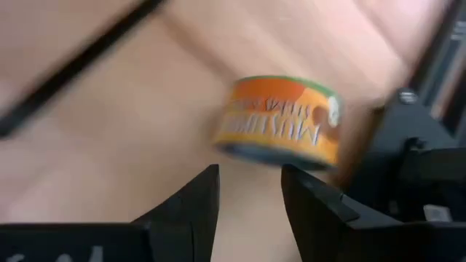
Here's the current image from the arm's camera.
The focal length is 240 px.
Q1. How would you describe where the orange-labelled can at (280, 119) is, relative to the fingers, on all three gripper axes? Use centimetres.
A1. right by 1.0, up by 2.6, back by 0.2

